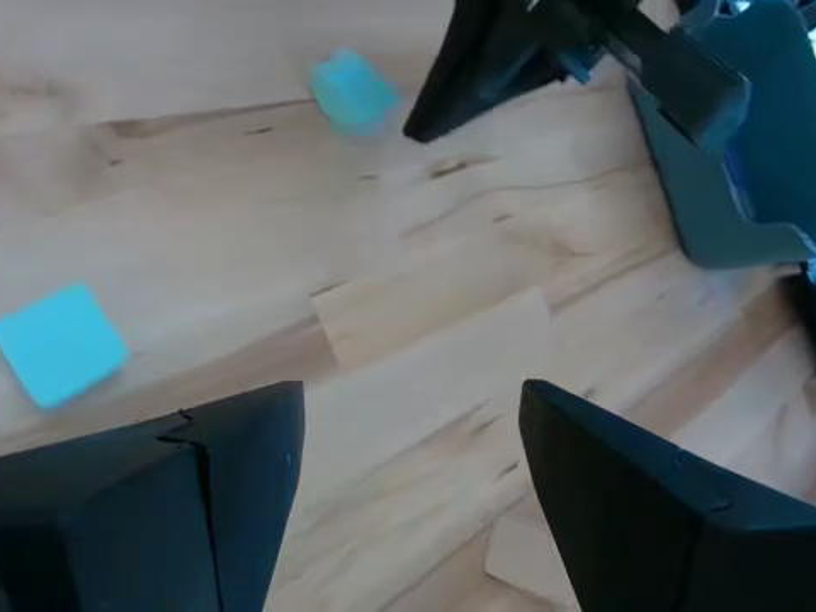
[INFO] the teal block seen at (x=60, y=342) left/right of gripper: Left
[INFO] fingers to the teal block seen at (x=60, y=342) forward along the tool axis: 5.6 cm
